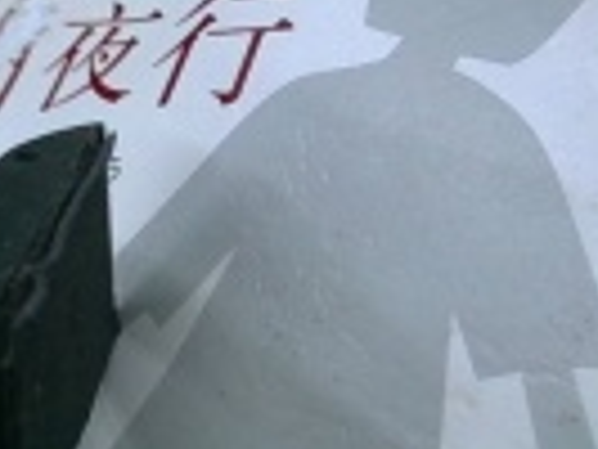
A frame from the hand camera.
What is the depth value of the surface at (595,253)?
~3.2 inches.
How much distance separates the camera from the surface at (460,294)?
~3.4 inches.
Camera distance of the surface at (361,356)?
~3.4 inches.
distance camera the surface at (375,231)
~3.6 inches.
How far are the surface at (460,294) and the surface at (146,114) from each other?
~2.1 inches.
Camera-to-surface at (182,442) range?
~3.5 inches.
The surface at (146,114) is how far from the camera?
~4.8 inches.
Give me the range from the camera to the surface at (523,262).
~3.3 inches.
